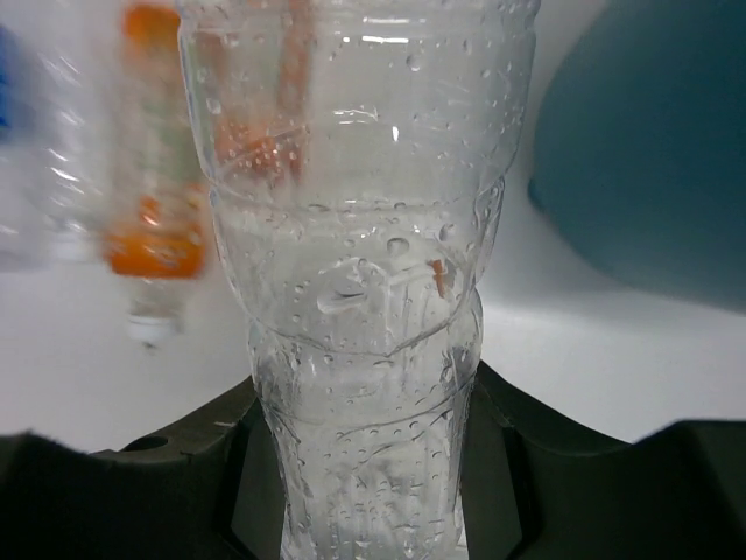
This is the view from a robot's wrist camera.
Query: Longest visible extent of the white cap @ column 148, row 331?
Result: 40 mm.
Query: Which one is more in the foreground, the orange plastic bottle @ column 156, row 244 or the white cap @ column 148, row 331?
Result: The orange plastic bottle.
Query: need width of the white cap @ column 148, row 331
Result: 23 mm.
